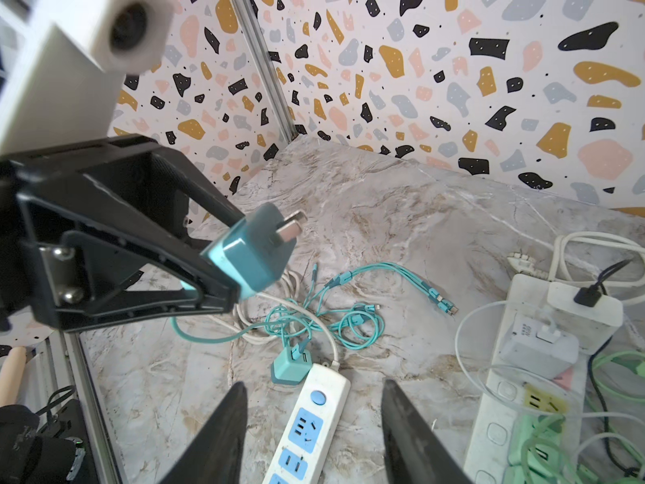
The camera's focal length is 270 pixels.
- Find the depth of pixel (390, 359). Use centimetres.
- ~36.8 cm.
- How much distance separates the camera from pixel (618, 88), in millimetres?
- ~347 mm.
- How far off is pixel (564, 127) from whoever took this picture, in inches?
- ~16.0 in.
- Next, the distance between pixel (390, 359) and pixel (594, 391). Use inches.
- ~8.2 in.
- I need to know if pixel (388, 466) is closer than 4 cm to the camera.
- Nope.
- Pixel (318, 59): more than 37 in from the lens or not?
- Nope.
